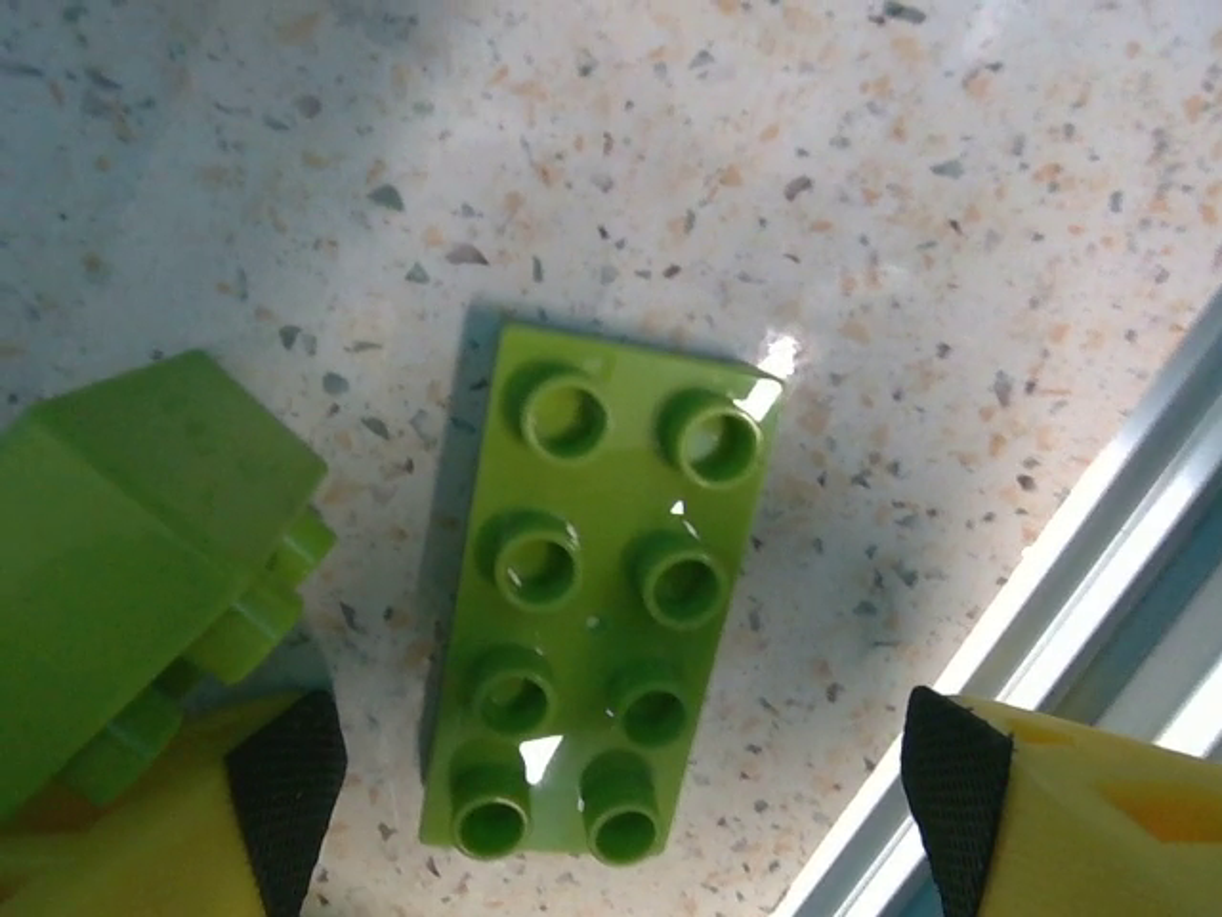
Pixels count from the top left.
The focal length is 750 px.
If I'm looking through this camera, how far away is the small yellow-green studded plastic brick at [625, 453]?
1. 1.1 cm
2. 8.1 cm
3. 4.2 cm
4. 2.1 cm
2
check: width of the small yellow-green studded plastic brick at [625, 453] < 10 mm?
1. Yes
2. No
2
